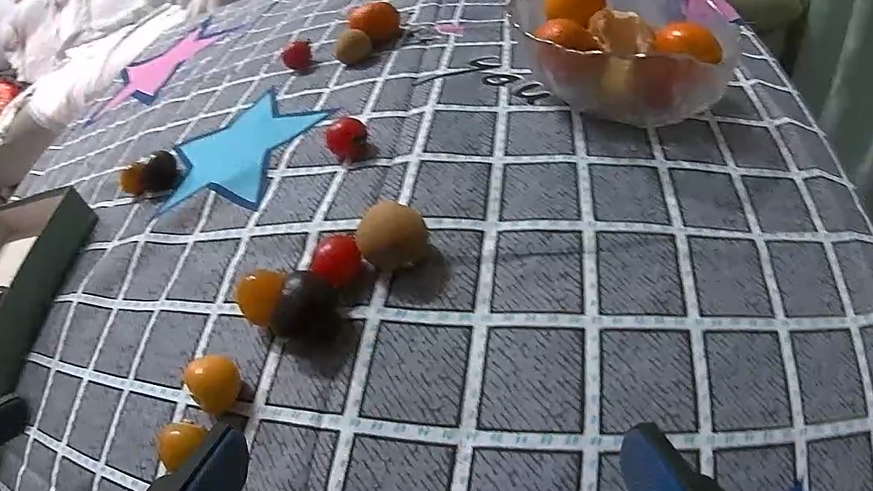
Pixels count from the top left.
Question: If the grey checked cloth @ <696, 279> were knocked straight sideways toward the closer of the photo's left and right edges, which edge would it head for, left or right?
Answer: right

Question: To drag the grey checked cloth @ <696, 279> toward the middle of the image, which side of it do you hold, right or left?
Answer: left

